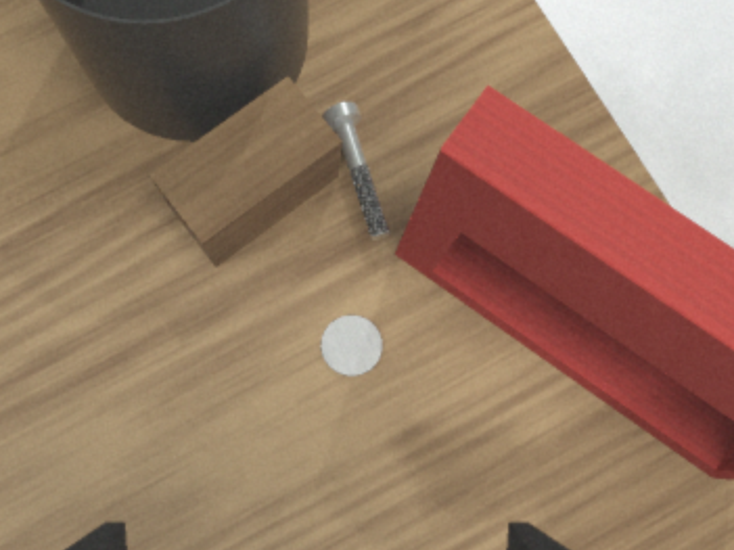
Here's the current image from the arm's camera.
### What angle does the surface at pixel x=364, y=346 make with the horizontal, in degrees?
0

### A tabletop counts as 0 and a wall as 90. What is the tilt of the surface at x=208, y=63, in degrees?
90

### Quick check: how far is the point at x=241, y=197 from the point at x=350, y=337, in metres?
0.069

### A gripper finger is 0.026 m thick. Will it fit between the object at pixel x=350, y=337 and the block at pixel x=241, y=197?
Yes

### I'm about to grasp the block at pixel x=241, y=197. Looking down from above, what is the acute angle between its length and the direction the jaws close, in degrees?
38

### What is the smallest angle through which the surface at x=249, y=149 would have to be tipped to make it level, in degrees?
0

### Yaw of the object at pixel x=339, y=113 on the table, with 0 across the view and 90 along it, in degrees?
72

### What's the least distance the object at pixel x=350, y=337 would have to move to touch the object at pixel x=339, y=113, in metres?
0.030

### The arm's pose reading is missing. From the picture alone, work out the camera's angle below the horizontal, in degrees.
76

